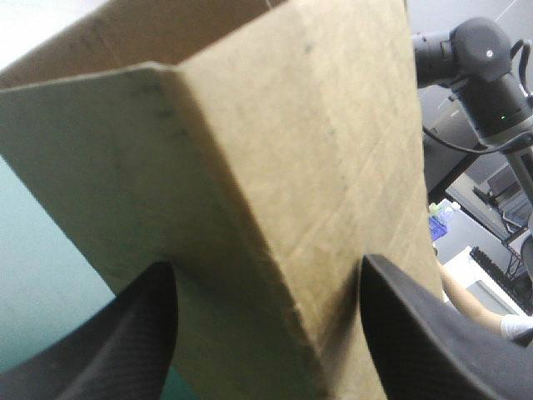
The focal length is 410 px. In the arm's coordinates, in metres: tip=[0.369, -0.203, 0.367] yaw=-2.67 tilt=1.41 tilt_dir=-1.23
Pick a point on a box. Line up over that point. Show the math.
Box: at (275, 167)
Where the gripper would land: (268, 287)
Offset right in the picture ≈ -0.026 m
Offset up in the picture ≈ -0.008 m (measured parallel to the ground, though from here the point appears above the landing spot)
Picture right, in the arm's axes = (cos(yaw), sin(yaw)) = (cos(-2.67), sin(-2.67)) = (-0.891, -0.454)
Picture up, in the arm's axes = (-sin(yaw), cos(yaw)) = (0.454, -0.891)
Move = offset right · picture right + offset up · picture up = -0.026 · (-0.891, -0.454) + (-0.008) · (0.454, -0.891) = (0.020, 0.019) m
Target = tip + move = (0.369, -0.203) + (0.020, 0.019) = (0.389, -0.184) m
Length of the move = √(0.020² + 0.019²) = 0.028 m
Lined up already (within 0.02 m)? 0.028 ≥ 0.02, so no
